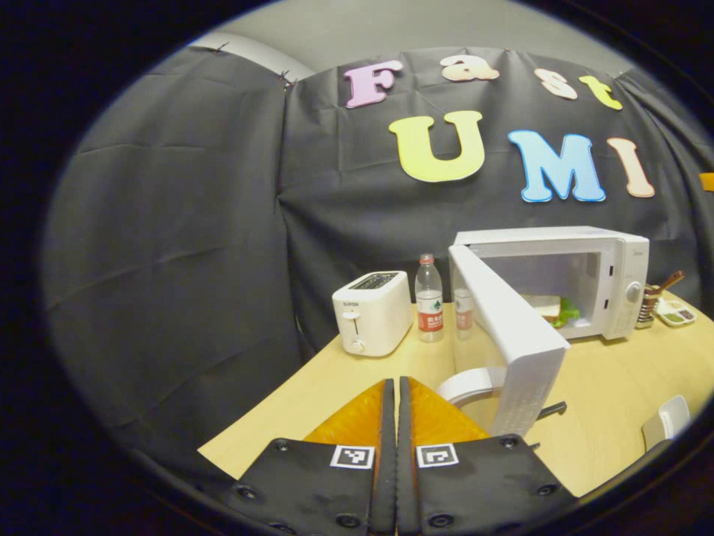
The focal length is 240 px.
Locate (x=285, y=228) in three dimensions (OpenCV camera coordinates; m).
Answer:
(-0.294, -0.183, 0.932)

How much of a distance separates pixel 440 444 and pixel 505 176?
0.85 metres

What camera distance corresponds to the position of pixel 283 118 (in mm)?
892

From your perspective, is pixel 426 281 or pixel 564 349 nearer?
pixel 564 349

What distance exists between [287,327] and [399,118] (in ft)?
3.34

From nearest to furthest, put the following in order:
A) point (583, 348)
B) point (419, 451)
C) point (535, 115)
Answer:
1. point (419, 451)
2. point (583, 348)
3. point (535, 115)

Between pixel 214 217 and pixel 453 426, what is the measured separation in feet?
2.69

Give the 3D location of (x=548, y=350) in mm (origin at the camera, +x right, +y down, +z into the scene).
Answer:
(90, 46, 80)

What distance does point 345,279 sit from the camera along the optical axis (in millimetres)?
922

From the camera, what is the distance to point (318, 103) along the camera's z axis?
0.86 meters

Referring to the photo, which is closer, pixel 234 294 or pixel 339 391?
pixel 339 391

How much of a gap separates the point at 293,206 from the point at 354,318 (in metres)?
0.62

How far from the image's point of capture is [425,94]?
68.9cm

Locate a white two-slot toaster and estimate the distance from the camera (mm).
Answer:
[372, 313], 501 mm

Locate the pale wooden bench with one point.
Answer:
(617, 395)

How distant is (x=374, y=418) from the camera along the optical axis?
0.09 metres

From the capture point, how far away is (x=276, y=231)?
0.89m

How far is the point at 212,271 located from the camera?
0.65m

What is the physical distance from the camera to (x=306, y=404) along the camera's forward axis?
38.1 cm
